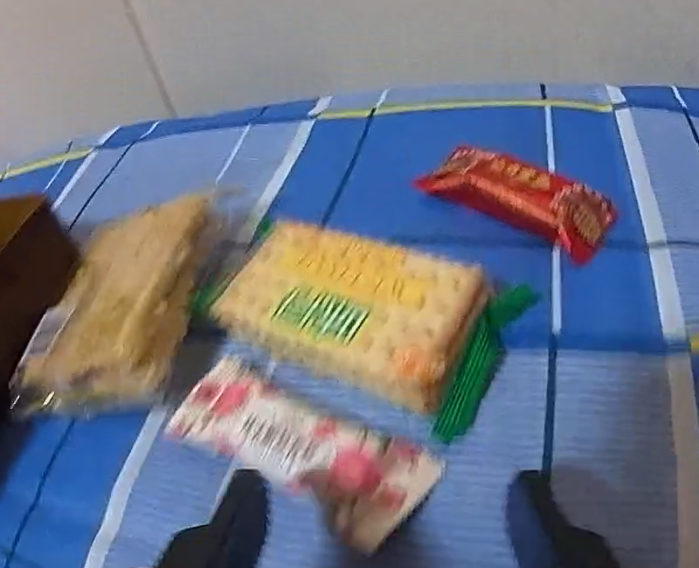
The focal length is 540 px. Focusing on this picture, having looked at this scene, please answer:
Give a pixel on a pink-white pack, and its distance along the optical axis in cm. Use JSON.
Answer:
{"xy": [309, 447], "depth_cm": 13.9}

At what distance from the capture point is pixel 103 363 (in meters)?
0.17

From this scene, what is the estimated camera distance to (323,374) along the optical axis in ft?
0.55

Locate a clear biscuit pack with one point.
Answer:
(128, 303)

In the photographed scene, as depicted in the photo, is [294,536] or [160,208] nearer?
[294,536]

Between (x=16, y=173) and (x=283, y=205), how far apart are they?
0.31 meters

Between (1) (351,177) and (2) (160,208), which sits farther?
(1) (351,177)

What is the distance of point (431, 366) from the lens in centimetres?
14.6

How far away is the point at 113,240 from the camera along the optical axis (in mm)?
231

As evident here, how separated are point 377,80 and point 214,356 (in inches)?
9.46

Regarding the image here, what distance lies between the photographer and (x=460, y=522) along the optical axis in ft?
0.41

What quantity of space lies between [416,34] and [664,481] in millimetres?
297

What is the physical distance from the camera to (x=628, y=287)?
6.57 inches

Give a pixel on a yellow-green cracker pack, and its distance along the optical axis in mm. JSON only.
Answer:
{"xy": [355, 313], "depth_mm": 165}

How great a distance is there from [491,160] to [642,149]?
8.0 cm

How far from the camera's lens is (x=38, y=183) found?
0.36 meters

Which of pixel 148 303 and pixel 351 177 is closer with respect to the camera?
pixel 148 303

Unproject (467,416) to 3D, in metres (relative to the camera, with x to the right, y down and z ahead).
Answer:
(0.034, 0.037, 0.147)

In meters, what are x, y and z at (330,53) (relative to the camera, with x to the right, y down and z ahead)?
(-0.015, -0.158, 0.344)

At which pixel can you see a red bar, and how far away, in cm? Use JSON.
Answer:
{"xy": [520, 199], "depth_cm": 19.2}

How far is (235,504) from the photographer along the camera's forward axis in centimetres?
9.5
